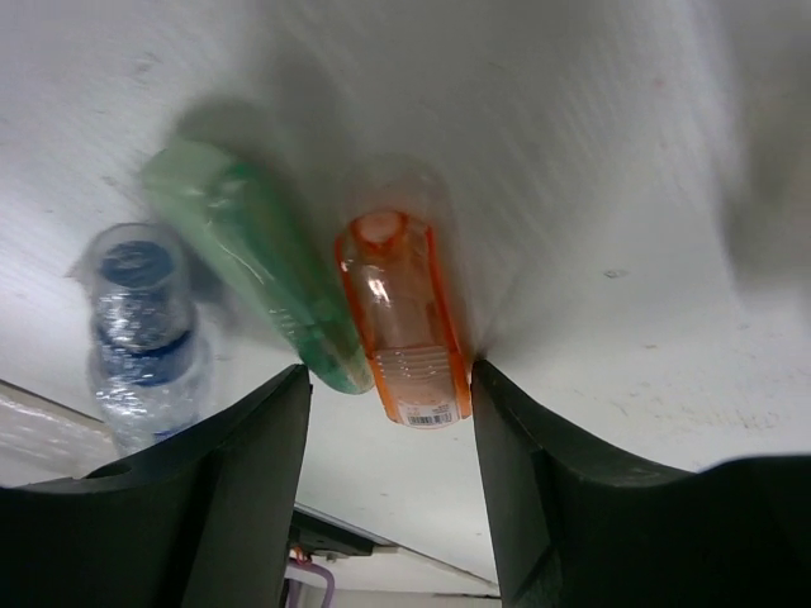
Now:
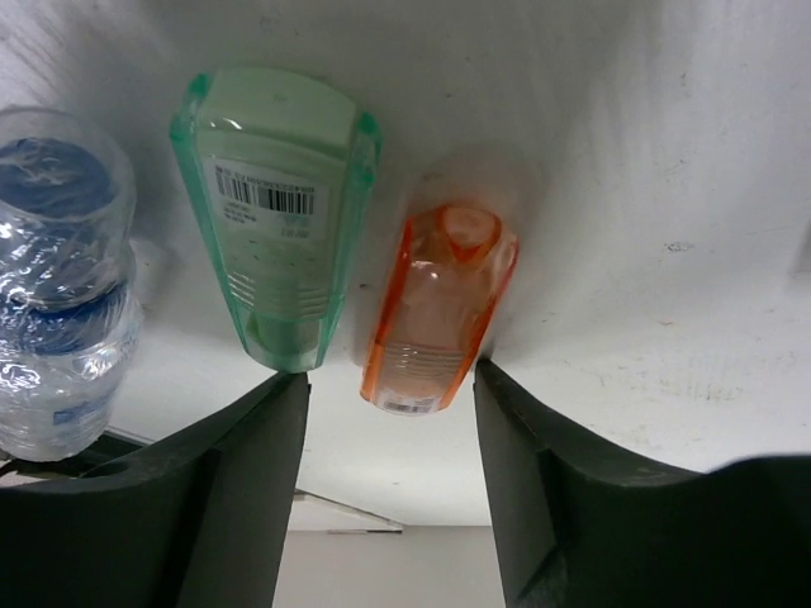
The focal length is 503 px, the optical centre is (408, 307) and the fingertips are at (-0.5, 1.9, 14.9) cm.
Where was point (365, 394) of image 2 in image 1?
[391, 415]
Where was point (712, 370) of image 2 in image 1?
[729, 394]
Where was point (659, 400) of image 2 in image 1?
[695, 430]
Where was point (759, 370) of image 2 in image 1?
[779, 391]
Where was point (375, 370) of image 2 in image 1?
[383, 386]
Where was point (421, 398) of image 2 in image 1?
[434, 405]
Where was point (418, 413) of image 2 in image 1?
[443, 424]
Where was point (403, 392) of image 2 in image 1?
[414, 401]
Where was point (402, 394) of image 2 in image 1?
[415, 404]
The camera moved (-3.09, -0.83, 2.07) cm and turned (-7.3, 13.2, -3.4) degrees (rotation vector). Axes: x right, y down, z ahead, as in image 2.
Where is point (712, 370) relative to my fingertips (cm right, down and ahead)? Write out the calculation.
In image 1: (729, 394)
Lens distortion: small
With the camera's turn undone = (729, 394) rotated by (7.3, -13.2, 3.4) degrees = (578, 337)
Disparity in x = 578 - 712 = -134 px
Pixels from centre = 578 - 408 = 170 px
Depth = (focal length × move right - pixels from centre × move ahead) / disparity = (503 × (-3.09) - 170 × 2.07) / (-134) = (-1554.27 - 351.9) / (-134) = -1906.17 / (-134) = 14.2 cm
Right of the camera = (x - centre x) × depth / focal length = (712 - 408) × 14.2 / 503 = 8.6 cm
Down from the camera = (y - centre y) × depth / focal length = (370 - 307) × 14.2 / 503 = 1.8 cm
Offset = (right, down, depth) - fingertips = (8.6, 1.8, 14.2) - (-0.5, 1.9, 14.9) = (9.1, -0.1, -0.7) cm
Between the fingers? no
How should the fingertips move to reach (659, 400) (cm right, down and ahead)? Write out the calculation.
In image 1: (695, 430)
Lens distortion: small
With the camera's turn undone = (695, 430) rotated by (7.3, -13.2, 3.4) degrees = (548, 367)
Disparity in x = 548 - 659 = -111 px
Pixels from centre = 548 - 408 = 140 px
Depth = (focal length × move right - pixels from centre × move ahead) / disparity = (503 × (-3.09) - 140 × 2.07) / (-111) = (-1554.27 - 289.8) / (-111) = -1844.07 / (-111) = 16.6 cm
Right of the camera = (x - centre x) × depth / focal length = (659 - 408) × 16.6 / 503 = 8.3 cm
Down from the camera = (y - centre y) × depth / focal length = (400 - 307) × 16.6 / 503 = 3.1 cm
Offset = (right, down, depth) - fingertips = (8.3, 3.1, 16.6) - (-0.5, 1.9, 14.9) = (8.8, 1.2, 1.7) cm
Between the fingers? no
